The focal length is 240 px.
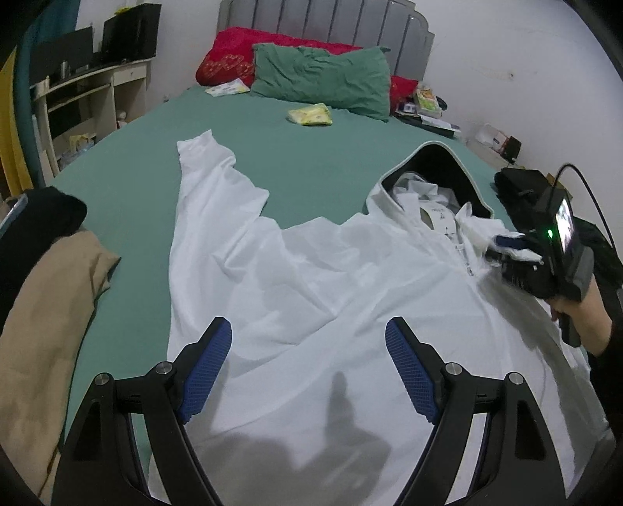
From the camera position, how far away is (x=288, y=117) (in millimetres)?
594

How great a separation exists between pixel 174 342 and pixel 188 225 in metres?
0.116

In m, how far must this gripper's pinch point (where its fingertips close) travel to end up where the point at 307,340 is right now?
0.047

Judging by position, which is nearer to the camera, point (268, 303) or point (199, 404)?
point (199, 404)

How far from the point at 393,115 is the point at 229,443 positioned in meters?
1.270

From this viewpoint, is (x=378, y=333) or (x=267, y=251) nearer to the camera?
(x=378, y=333)

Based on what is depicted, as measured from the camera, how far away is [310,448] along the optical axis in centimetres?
11.3

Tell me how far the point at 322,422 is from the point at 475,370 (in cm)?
14.9

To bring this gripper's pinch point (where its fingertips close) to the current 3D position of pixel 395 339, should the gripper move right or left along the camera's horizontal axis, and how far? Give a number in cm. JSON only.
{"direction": "right", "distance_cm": 4.0}

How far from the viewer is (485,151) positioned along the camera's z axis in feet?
4.927

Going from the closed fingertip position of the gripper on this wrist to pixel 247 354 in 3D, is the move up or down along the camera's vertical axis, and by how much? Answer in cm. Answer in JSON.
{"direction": "down", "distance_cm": 3.3}

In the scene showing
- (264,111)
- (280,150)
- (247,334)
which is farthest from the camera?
(264,111)

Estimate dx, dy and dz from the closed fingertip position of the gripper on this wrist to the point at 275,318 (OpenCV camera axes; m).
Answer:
(-0.024, 0.013, 0.045)

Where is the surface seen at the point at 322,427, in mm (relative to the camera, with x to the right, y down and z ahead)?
(9, 110, 125)

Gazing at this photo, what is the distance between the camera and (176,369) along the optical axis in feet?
0.221

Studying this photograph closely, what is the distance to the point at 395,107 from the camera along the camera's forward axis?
96.0 centimetres

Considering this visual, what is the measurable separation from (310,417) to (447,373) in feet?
0.332

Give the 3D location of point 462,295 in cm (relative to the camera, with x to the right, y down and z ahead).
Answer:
(17.0, 4.5, 22.3)

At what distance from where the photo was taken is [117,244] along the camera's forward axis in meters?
0.200

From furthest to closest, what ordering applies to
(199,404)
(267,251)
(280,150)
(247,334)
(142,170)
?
(280,150)
(142,170)
(267,251)
(247,334)
(199,404)

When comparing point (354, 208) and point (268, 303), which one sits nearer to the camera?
point (268, 303)

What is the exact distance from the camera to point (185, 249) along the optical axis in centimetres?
19.1

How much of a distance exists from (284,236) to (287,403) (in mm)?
156

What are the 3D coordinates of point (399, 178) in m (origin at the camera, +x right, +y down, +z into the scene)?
(0.144, -0.120, 0.345)

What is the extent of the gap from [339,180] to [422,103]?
105.7cm

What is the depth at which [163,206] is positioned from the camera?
25.5 centimetres

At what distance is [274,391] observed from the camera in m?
0.137
